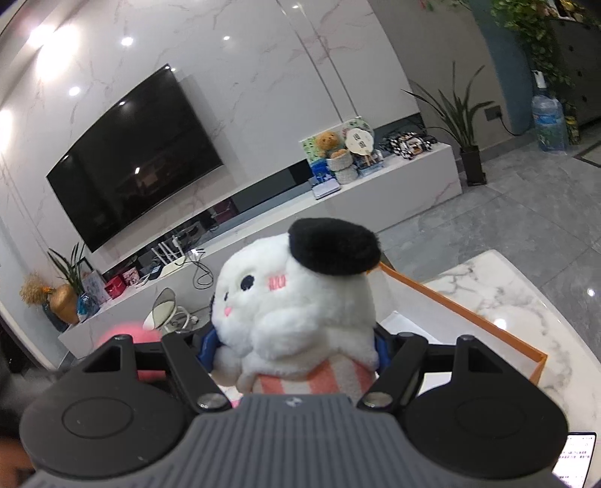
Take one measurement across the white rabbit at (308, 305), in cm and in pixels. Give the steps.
Physical span ≈ 6.7 cm
Opposite edges: (211, 305), (374, 305)
Apparent span = 374 − 211 = 163 px
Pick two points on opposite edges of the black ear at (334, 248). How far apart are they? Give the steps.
Physical span ≈ 2.0 cm
Opposite edges: (334, 218), (334, 276)
Apparent span = 276 − 218 = 58 px
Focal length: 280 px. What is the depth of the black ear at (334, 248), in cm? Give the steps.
Distance = focal length × physical span ÷ apparent span = 280 × 2.0 ÷ 58 = 9.7 cm
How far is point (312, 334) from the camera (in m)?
0.090
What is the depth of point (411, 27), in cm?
121.1
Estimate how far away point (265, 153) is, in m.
1.578
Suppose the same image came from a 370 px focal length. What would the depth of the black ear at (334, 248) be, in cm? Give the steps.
Distance = focal length × physical span ÷ apparent span = 370 × 2.0 ÷ 58 = 12.8 cm
